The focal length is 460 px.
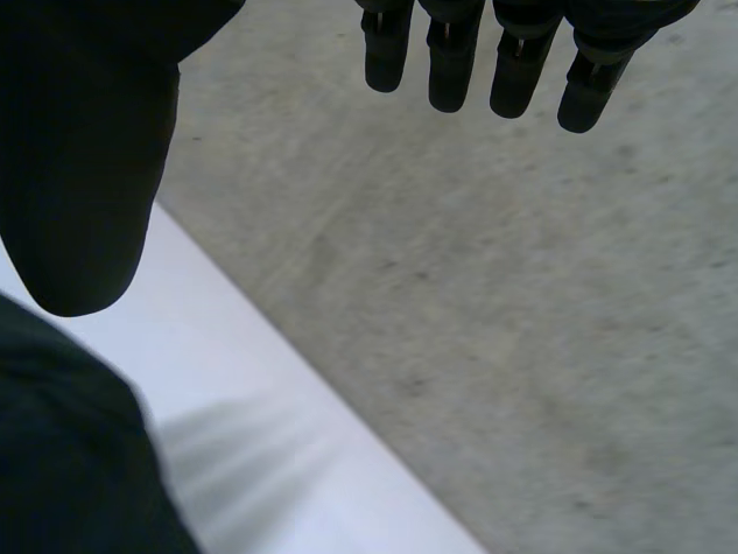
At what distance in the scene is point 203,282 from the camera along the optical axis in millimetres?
511

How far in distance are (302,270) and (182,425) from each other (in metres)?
0.278

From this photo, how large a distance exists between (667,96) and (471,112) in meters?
0.192

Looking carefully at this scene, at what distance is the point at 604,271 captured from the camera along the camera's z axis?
1.526 ft

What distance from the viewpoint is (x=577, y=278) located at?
47.2cm

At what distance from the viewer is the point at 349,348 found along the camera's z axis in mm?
533

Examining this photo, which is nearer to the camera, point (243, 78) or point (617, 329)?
point (617, 329)

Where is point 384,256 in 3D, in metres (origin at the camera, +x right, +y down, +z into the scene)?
(0.017, -0.024, 0.527)

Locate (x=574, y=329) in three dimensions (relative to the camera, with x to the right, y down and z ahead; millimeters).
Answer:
(210, 54, 470)

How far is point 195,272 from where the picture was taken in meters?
0.518

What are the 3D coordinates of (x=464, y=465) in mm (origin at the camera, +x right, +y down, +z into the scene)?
(102, 203, 493)

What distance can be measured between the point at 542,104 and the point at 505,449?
14.49 inches

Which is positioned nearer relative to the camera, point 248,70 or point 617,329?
point 617,329

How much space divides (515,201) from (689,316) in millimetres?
200

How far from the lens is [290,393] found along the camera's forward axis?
1.482 ft

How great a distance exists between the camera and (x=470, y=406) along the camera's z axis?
1.622 ft

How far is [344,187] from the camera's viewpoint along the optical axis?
0.544 meters

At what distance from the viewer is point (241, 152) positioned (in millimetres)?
582

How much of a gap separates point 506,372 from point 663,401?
149mm

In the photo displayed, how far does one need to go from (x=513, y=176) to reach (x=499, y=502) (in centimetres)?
34.5
